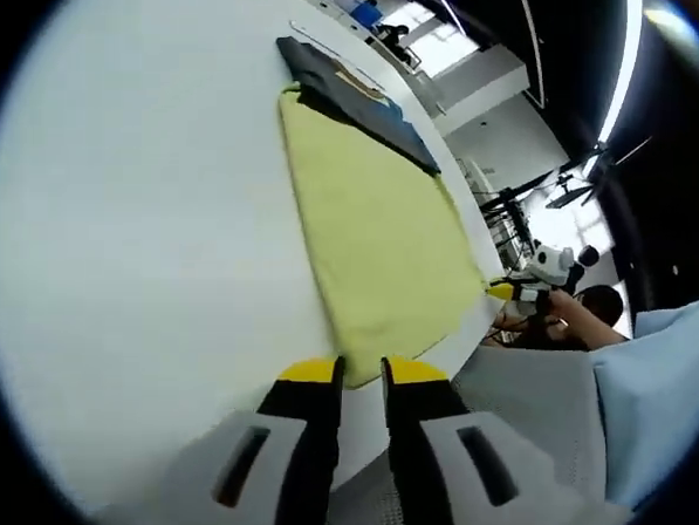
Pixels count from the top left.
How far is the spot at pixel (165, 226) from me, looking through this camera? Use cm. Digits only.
8.5
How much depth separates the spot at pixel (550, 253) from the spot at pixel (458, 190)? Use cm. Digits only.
22.1
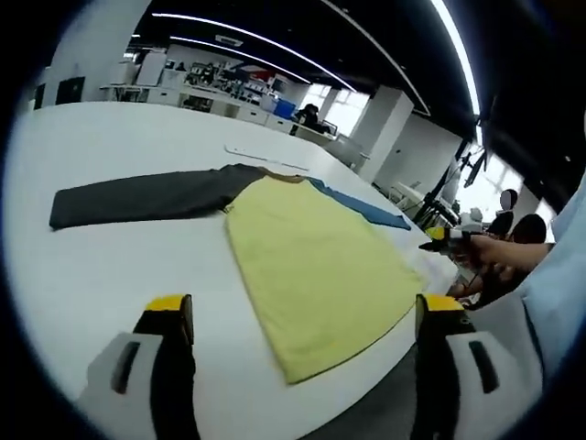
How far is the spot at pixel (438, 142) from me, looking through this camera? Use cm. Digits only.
367.9
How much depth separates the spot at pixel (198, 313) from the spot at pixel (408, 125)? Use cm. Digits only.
406.8
